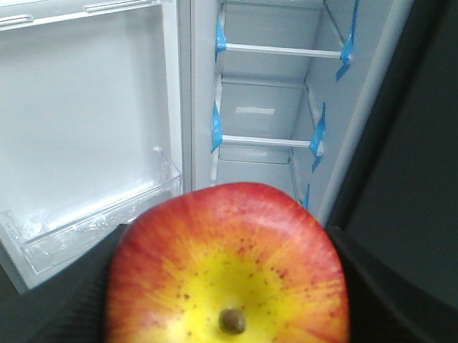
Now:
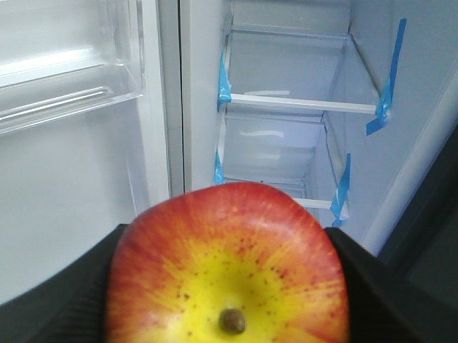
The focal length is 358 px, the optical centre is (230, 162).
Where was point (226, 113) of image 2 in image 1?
[222, 77]
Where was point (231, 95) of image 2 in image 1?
[226, 44]
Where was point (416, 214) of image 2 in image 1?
[370, 132]
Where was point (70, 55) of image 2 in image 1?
out of view
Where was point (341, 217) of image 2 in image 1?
[317, 153]
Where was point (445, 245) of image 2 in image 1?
[391, 152]
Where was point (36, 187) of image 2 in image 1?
[92, 84]
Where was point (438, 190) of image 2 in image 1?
[384, 108]
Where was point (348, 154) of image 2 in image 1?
[323, 103]
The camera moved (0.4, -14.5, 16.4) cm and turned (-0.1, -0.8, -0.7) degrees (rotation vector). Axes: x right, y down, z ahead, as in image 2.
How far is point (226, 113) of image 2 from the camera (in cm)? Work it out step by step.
Match in image 1: (222, 77)
Lens distortion: small
Without the rotation = (222, 77) rotated by (0.1, 0.8, 0.7) degrees = (228, 76)
Disparity in y = 76 - 113 = -37 px
Pixels from centre = 76 - 162 = -86 px
Depth = (focal length · move down - pixels from centre · move ahead) / disparity = (358 · (-14.5) - (-86) · 16.4) / (-37) = (-5191 - (-1410.4)) / (-37) = -3780.6 / (-37) = 102.2 cm
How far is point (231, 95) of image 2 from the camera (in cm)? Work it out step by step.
Match in image 1: (226, 44)
Lens distortion: small
Without the rotation = (226, 44) rotated by (0.1, 0.8, 0.7) degrees = (232, 43)
Disparity in y = 43 - 95 = -52 px
Pixels from centre = 43 - 162 = -119 px
Depth = (focal length · move down - pixels from centre · move ahead) / disparity = (358 · (-14.5) - (-119) · 16.4) / (-52) = (-5191 - (-1951.6)) / (-52) = -3239.4 / (-52) = 62.3 cm
